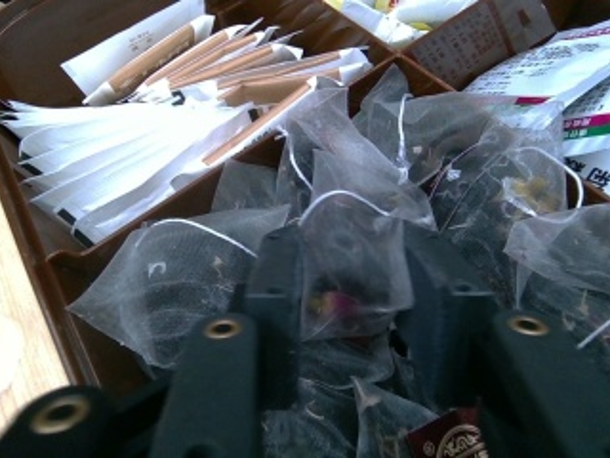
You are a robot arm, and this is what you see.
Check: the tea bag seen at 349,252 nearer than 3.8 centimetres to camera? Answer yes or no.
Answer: no
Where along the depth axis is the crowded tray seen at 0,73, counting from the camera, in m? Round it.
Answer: around 0.16 metres
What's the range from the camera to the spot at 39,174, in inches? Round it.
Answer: around 5 inches
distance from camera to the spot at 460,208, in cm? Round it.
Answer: around 11 centimetres
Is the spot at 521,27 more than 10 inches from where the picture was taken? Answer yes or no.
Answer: no
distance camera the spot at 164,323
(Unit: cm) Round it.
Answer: around 9 centimetres
